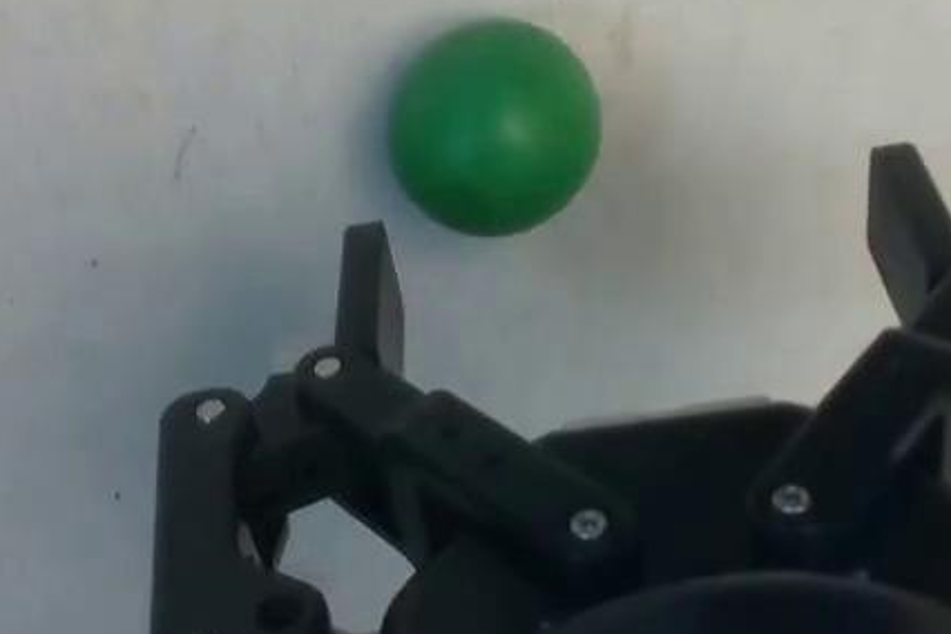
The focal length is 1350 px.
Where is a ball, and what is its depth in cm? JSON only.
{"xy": [498, 128], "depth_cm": 26.0}
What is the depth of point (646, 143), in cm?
30.6
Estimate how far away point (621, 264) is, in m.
0.325
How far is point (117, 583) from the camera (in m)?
0.373
